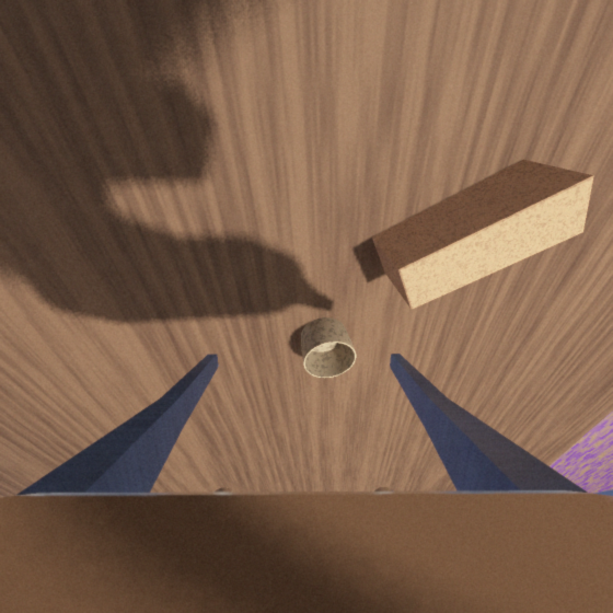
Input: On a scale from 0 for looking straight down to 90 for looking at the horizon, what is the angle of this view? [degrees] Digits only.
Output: 38
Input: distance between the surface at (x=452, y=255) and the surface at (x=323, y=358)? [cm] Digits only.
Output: 14.4
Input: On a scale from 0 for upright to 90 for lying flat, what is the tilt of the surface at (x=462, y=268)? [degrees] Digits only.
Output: 90
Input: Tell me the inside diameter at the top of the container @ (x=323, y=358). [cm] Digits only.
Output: 4.3
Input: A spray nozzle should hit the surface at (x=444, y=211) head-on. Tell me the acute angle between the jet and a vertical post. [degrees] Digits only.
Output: 90
